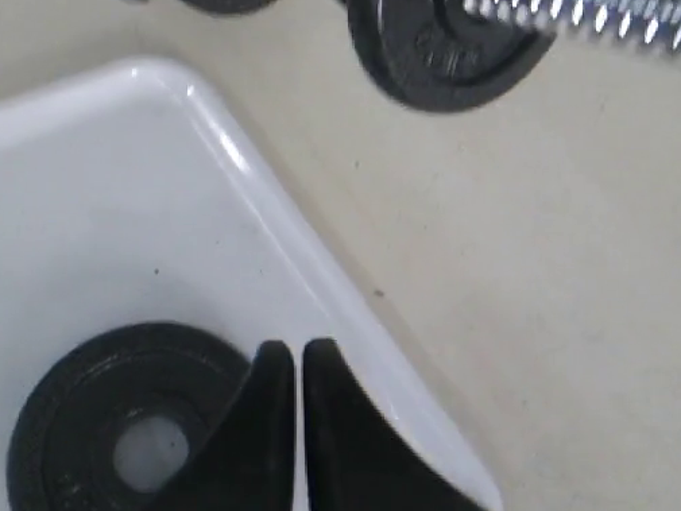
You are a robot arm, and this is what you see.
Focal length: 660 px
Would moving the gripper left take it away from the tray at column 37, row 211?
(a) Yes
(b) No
(b)

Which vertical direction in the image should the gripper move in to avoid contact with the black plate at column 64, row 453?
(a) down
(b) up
(b)

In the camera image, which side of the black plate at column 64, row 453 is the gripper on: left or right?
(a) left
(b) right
(b)

